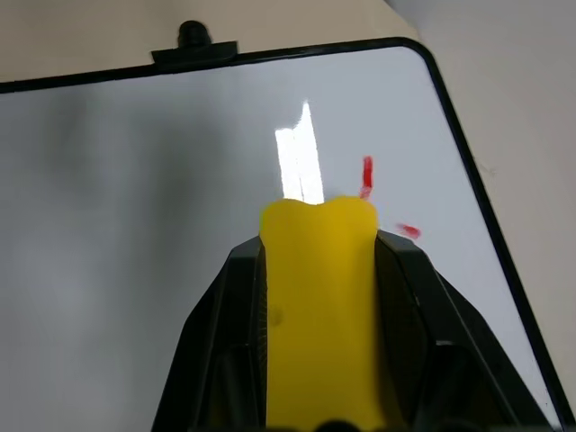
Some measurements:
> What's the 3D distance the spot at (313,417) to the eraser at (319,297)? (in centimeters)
about 2.6 cm
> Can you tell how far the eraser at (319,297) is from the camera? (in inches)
about 3.4 in
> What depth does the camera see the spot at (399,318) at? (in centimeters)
about 7.4 cm
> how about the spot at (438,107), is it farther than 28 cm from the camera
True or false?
false
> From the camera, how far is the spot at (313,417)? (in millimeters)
about 75 mm
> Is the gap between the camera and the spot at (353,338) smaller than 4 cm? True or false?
false
